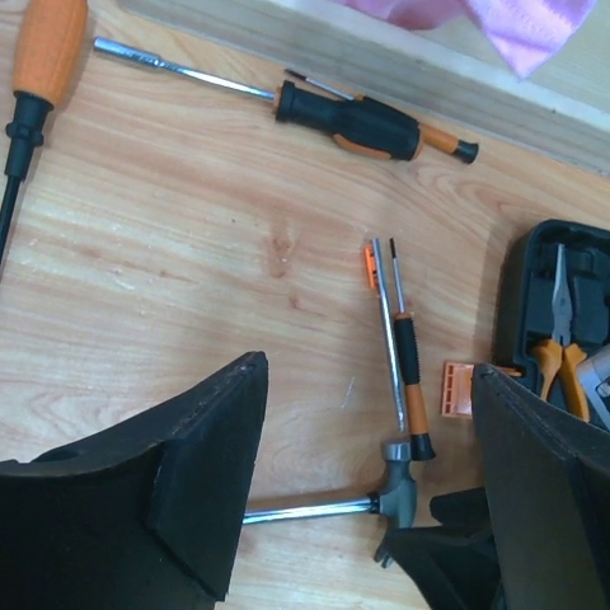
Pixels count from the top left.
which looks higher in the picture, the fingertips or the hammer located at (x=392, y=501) The fingertips
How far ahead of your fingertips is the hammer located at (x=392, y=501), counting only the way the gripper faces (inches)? 0.8 inches
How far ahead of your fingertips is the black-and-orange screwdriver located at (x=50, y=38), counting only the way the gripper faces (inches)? 7.0 inches
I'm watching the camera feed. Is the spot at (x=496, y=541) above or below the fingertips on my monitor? Below
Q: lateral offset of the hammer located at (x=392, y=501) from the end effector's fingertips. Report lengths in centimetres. Right 1.3 centimetres
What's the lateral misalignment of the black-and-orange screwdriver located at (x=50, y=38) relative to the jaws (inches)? Left 6.5 inches
